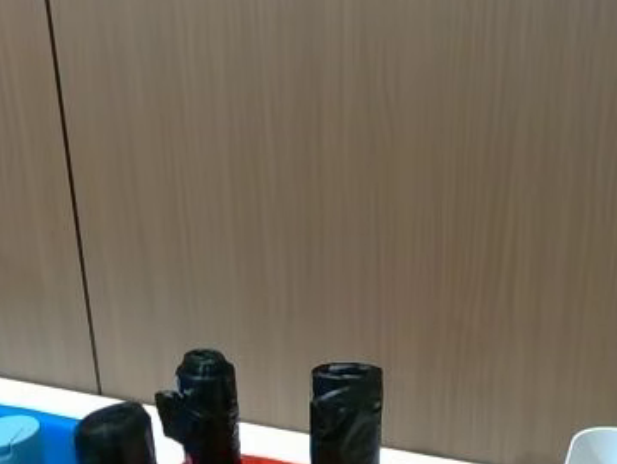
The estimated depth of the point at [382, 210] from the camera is 23.0 inches.
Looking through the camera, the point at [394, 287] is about 23.5 inches away.
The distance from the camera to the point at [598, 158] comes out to 19.8 inches.
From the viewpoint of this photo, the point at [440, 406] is 23.8 inches away.
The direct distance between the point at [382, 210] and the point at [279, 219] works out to 3.9 inches.
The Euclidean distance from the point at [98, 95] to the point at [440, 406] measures 17.1 inches.
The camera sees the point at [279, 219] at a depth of 24.6 inches.
